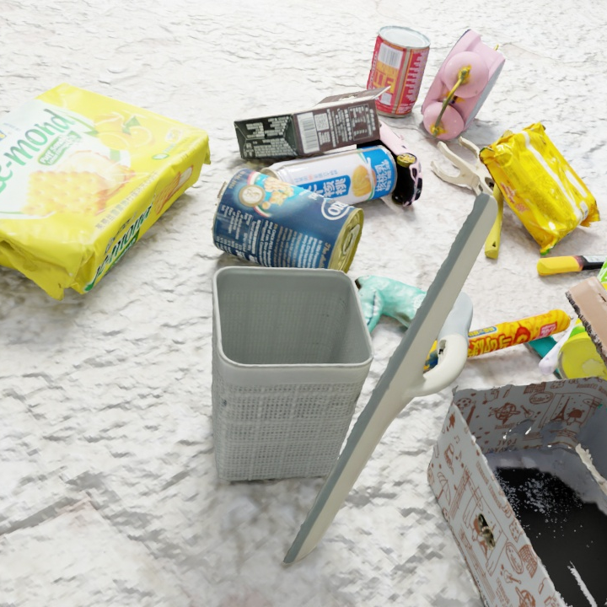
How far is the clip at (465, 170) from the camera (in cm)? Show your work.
Endpoints: (431, 162), (499, 189)
Real span ≈ 8.2 cm
Span in pixels = √((499 - 431)² + (189 - 162)²) = 73 px
Focal length ≈ 770 px
Depth = focal length · real span / span in pixels = 770 · 8.2 / 73 = 86.5 cm
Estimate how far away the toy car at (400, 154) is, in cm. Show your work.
Endpoints: (379, 131), (421, 193)
Real span ≈ 8.0 cm
Span in pixels = √((421 - 379)² + (193 - 131)²) = 75 px
Depth = focal length · real span / span in pixels = 770 · 8.0 / 75 = 82.1 cm
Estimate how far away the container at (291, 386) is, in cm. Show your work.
Endpoints: (285, 268), (285, 478)
Real span ≈ 13.5 cm
Span in pixels = 478 - 268 = 210 px
Depth = focal length · real span / span in pixels = 770 · 13.5 / 210 = 49.5 cm
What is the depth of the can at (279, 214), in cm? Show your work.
Endpoints: (218, 203), (355, 253)
Real span ≈ 12.5 cm
Span in pixels = √((355 - 218)² + (253 - 203)²) = 146 px
Depth = focal length · real span / span in pixels = 770 · 12.5 / 146 = 65.9 cm
